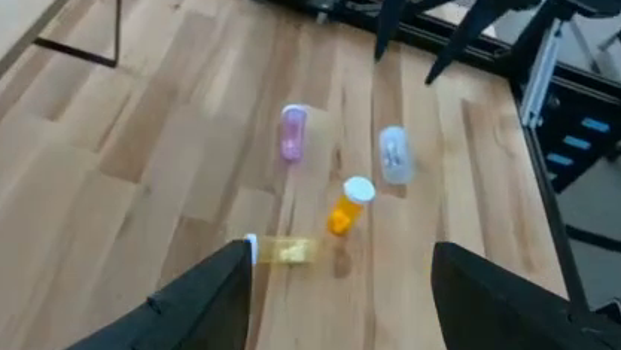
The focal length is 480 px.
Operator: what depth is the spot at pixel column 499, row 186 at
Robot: Somewhere near 59.1 centimetres.
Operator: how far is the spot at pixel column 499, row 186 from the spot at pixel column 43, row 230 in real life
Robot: approx 49.2 centimetres
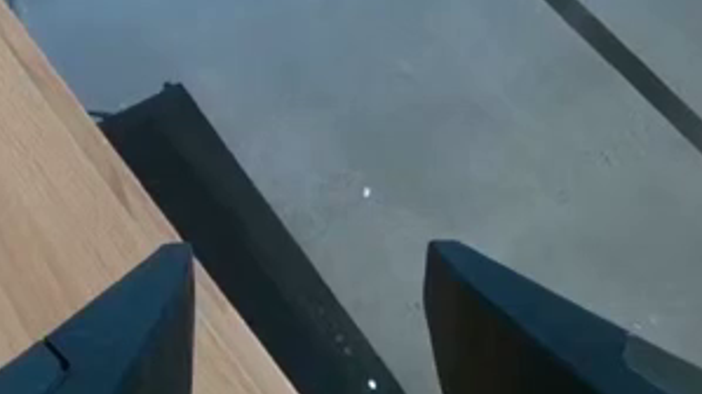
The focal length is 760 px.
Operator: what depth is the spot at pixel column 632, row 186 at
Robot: Somewhere near 169.5 centimetres.
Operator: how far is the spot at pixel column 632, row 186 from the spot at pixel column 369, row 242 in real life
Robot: approx 61.2 centimetres
